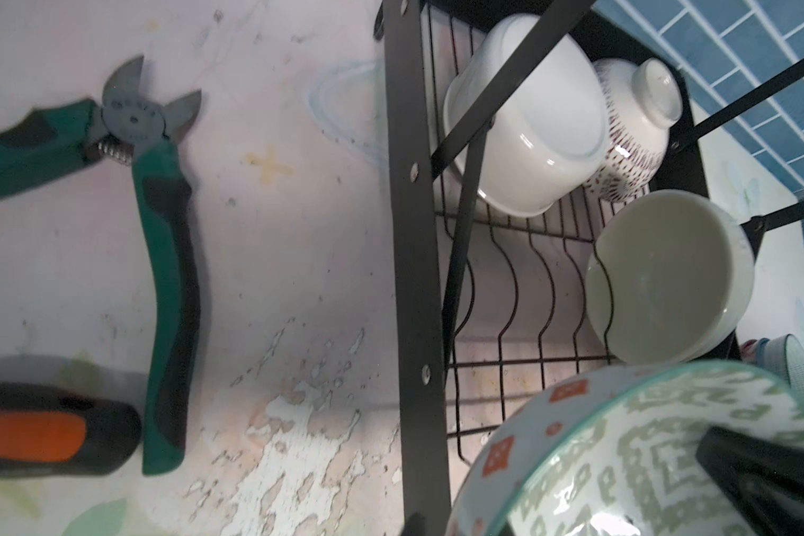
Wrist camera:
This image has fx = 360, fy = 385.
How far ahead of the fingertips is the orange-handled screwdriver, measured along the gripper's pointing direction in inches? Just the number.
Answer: 1.3
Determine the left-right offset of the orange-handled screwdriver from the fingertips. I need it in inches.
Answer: left 5.6
